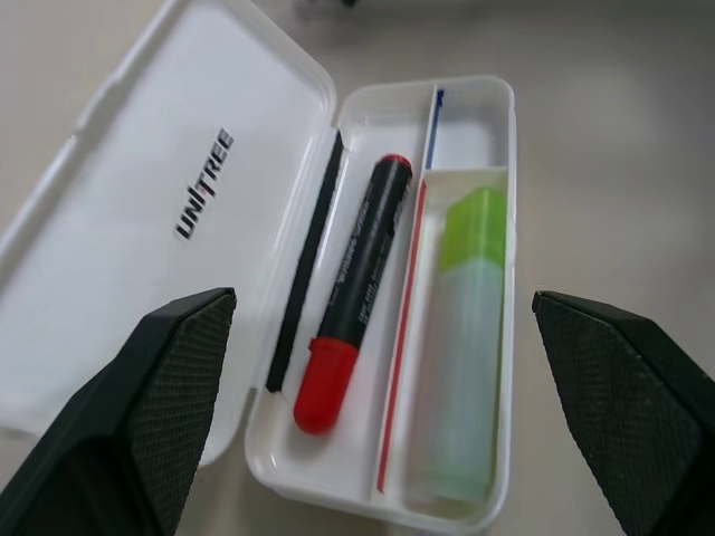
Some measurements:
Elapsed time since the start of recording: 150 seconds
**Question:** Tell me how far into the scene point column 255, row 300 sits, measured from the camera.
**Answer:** roughly 15.7 centimetres

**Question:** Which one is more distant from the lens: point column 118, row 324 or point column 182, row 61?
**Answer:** point column 182, row 61

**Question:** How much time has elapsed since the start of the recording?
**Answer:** The elapsed time since the start of the recording is 150 seconds.

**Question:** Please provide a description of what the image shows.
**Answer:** An open white case bearing the word UNITREE inside its lid lies on a pale surface between two dark gripper fingers, holding a black and red marker and a translucent object with a green end.

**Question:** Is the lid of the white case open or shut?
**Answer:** It is open.

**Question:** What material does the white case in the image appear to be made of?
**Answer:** Hard plastic

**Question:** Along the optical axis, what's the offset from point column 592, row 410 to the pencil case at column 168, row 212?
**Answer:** roughly 5.9 centimetres

